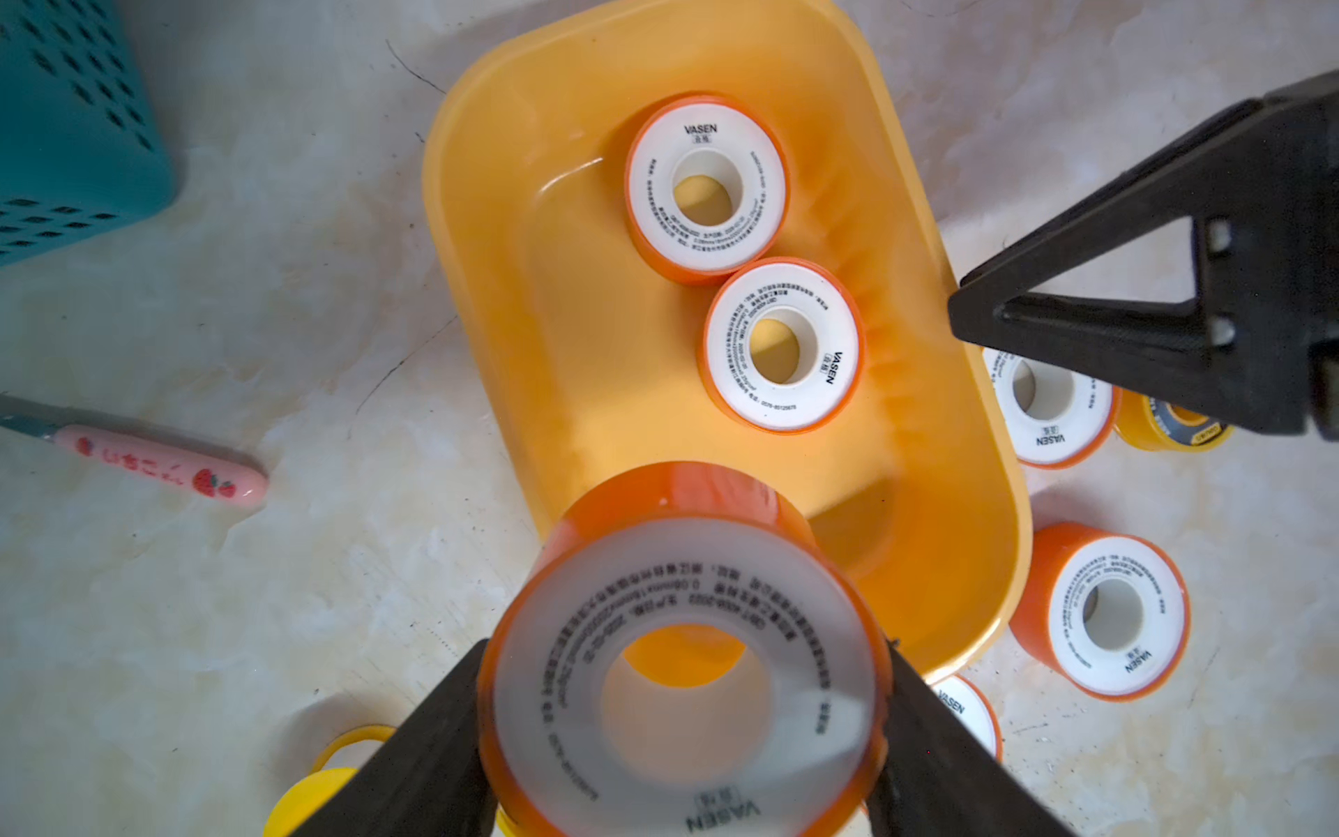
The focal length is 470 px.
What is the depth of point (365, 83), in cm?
20.8
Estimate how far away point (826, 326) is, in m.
0.20
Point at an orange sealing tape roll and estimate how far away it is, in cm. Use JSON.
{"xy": [806, 702], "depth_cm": 7.1}
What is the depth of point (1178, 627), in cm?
21.2
